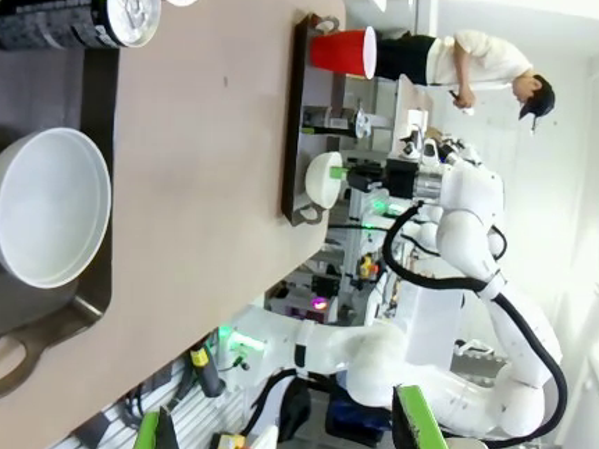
* **camera distance the surface at (x=156, y=339) minus the surface at (x=32, y=171):** 24 cm
* **the surface at (x=485, y=362) observed depth:** 417 cm
* **the surface at (x=36, y=32) z distance from camera:** 27 cm
* **farther from lens, the surface at (x=375, y=288) or the surface at (x=592, y=50):** the surface at (x=592, y=50)
* **distance from camera to the surface at (x=102, y=34):** 26 cm
